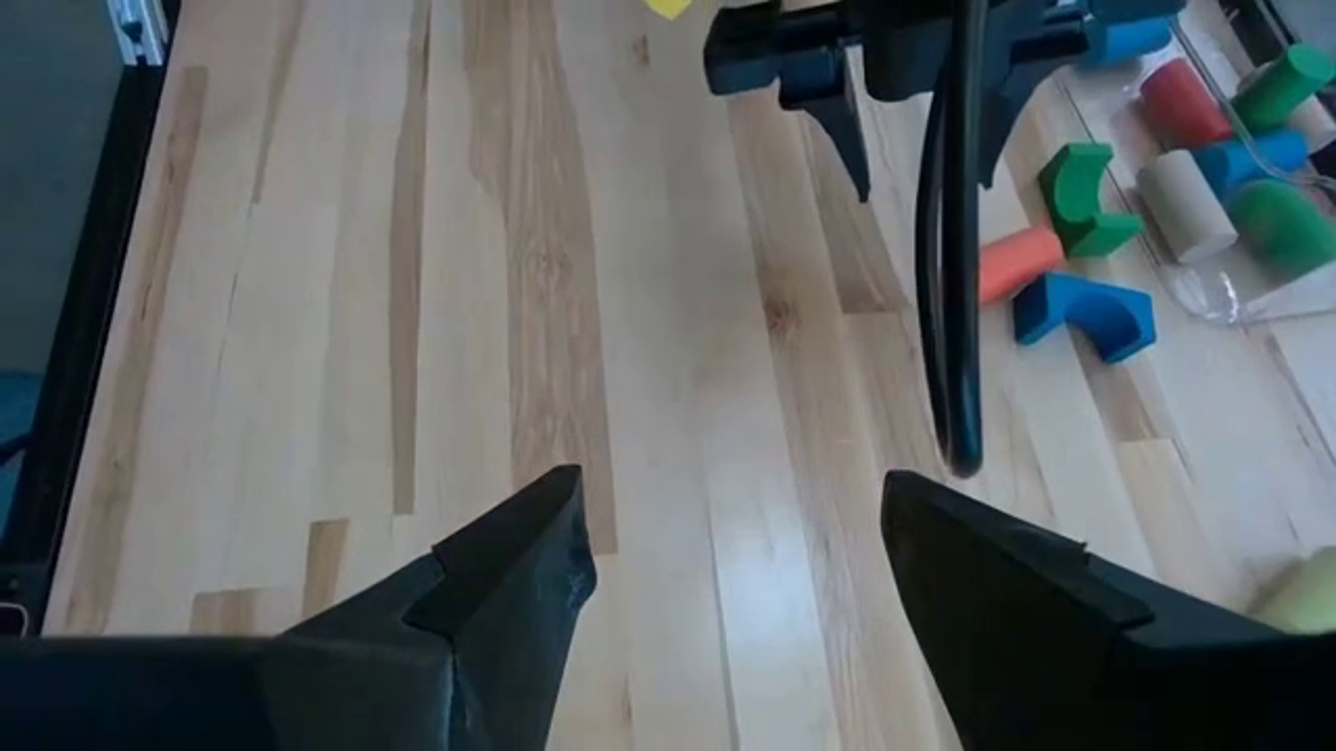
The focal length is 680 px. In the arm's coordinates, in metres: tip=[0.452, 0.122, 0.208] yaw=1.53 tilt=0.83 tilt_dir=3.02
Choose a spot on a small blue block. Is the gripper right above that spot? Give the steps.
Small blue block: pixel (1111, 311)
Where the gripper would land: (659, 634)
Offset right in the picture ≈ 0.239 m
Offset up in the picture ≈ 0.163 m
Picture right, in the arm's axes = (cos(yaw), sin(yaw)) = (cos(1.53), sin(1.53)) = (0.041, 0.999)
Picture up, in the arm's axes = (-sin(yaw), cos(yaw)) = (-0.999, 0.041)
Move = offset right × picture right + offset up × picture up = 0.239 × (0.041, 0.999) + 0.163 × (-0.999, 0.041) = (-0.153, 0.245) m
Target = tip + move = (0.452, 0.122) + (-0.153, 0.245) = (0.299, 0.367) m
Length of the move = √((-0.153)² + 0.245²) = 0.289 m
Lined up (within 0.02 m)? 0.289 ≥ 0.02, so no
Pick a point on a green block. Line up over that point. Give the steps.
Green block: pixel (1092, 230)
Where the gripper would land: (659, 634)
Offset right in the picture ≈ 0.241 m
Offset up in the picture ≈ 0.216 m
Picture right, in the arm's axes = (cos(yaw), sin(yaw)) = (cos(1.53), sin(1.53)) = (0.041, 0.999)
Picture up, in the arm's axes = (-sin(yaw), cos(yaw)) = (-0.999, 0.041)
Move = offset right × picture right + offset up × picture up = 0.241 × (0.041, 0.999) + 0.216 × (-0.999, 0.041) = (-0.206, 0.250) m
Target = tip + move = (0.452, 0.122) + (-0.206, 0.250) = (0.246, 0.372) m
Length of the move = √((-0.206)² + 0.250²) = 0.324 m
Already lined up (within 0.02 m)? 0.324 ≥ 0.02, so no
